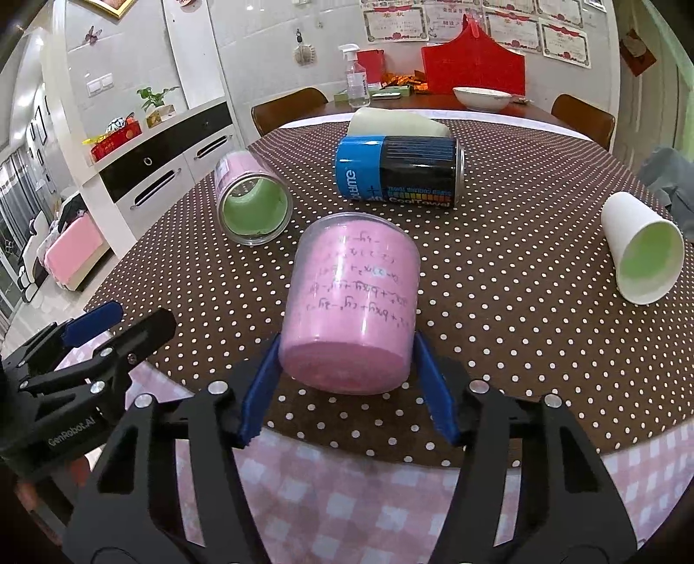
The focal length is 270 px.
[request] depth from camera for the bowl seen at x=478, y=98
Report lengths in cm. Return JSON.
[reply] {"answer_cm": 52.7}
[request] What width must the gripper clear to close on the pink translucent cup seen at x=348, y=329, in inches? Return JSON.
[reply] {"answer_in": 2.2}
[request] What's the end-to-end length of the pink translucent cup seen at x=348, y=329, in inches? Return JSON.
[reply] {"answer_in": 3.3}
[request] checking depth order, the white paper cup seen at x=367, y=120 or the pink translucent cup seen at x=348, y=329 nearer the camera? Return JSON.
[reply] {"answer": "pink translucent cup"}
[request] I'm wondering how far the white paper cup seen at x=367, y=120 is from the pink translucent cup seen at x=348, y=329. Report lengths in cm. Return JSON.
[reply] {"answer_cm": 25.4}
